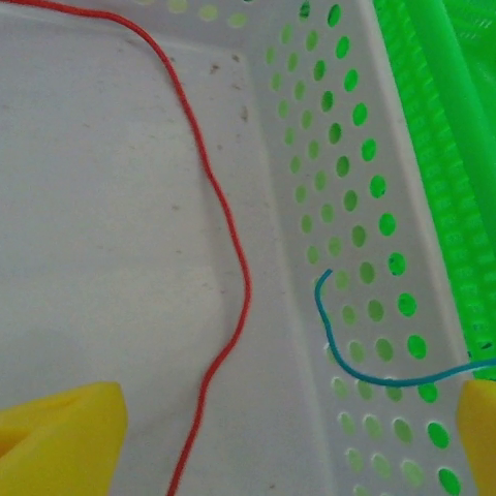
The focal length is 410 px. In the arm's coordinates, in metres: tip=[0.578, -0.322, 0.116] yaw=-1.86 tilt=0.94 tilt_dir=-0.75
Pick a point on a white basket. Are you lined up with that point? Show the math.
White basket: at (101, 274)
Where the gripper would land if it went straight down: (181, 402)
Offset right in the image ≈ -0.036 m
Offset up in the image ≈ 0.046 m
Image right, in the arm's axes = (cos(yaw), sin(yaw)) = (cos(-1.86), sin(-1.86)) = (-0.285, -0.958)
Image up, in the arm's axes = (-sin(yaw), cos(yaw)) = (0.958, -0.285)
Move = offset right * image right + offset up * image up = -0.036 * (-0.285, -0.958) + 0.046 * (0.958, -0.285) = (0.054, 0.021) m
Target = tip + move = (0.578, -0.322) + (0.054, 0.021) = (0.632, -0.301) m
Distance to move = sqrt(0.054^2 + 0.021^2) = 0.058 m
Lined up (within 0.02 m)? 0.058 >= 0.02, so no
